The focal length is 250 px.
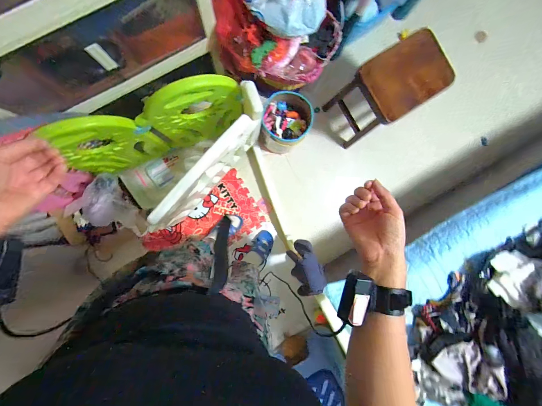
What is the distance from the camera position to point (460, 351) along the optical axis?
750 millimetres

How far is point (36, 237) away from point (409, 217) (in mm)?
1736

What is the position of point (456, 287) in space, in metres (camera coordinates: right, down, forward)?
(0.645, 0.294, 0.853)

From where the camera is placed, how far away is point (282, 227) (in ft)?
4.25

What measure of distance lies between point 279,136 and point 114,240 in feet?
2.93

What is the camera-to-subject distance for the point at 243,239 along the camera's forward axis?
130.1 centimetres

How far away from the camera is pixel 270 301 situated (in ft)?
4.41

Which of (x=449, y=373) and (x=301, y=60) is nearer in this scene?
(x=449, y=373)

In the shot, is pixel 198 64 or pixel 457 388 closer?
pixel 457 388

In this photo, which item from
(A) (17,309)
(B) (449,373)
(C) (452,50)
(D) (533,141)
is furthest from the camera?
(C) (452,50)

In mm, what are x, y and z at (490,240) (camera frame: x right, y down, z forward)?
(798, 137, 896)

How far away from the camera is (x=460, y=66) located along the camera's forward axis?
165.9 cm

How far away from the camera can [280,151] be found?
1268mm

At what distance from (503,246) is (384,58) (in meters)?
0.81

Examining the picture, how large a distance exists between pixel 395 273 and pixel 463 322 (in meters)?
0.68

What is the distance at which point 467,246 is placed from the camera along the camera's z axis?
0.89 metres

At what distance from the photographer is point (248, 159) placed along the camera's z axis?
1.29 metres

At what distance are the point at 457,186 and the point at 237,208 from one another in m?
1.09

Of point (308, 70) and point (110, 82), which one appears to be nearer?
point (110, 82)

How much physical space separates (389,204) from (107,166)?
3.997ft

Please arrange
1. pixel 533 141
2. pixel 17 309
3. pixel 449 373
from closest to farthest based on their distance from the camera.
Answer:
1. pixel 449 373
2. pixel 17 309
3. pixel 533 141

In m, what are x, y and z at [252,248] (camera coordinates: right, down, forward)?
(-0.096, 0.238, 1.293)

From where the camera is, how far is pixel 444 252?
0.89 metres
